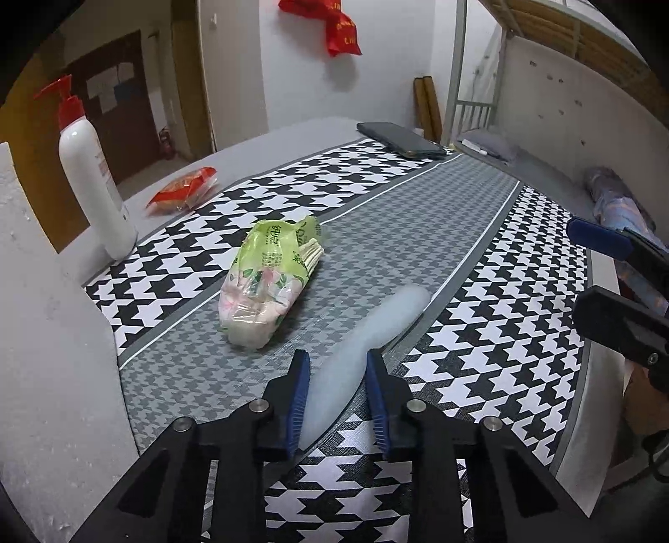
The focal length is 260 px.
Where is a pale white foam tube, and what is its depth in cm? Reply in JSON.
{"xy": [335, 383], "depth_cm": 11.5}
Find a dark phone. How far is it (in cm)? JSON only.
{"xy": [405, 142], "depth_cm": 32.0}
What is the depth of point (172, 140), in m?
2.38
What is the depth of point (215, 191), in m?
0.25
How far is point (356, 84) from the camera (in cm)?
120.4
